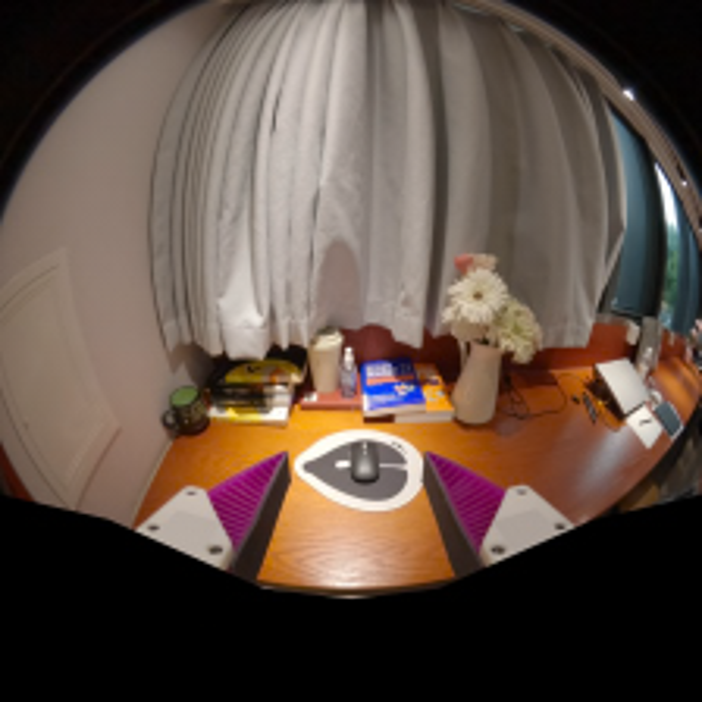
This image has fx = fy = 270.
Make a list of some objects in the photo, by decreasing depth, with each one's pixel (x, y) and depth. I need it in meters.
- yellow black book: [280, 368]; 0.693 m
- orange book: [311, 399]; 0.689 m
- blue book: [390, 387]; 0.688 m
- clear spray bottle: [349, 380]; 0.666 m
- black cable: [518, 408]; 0.658 m
- beige cup: [324, 352]; 0.644 m
- orange book: [440, 405]; 0.639 m
- white flower vase: [477, 380]; 0.589 m
- green mug: [186, 415]; 0.544 m
- gray white mouse pad: [324, 465]; 0.530 m
- black computer mouse: [365, 465]; 0.518 m
- white flower: [465, 330]; 0.518 m
- white flower: [477, 296]; 0.479 m
- white flower: [515, 330]; 0.477 m

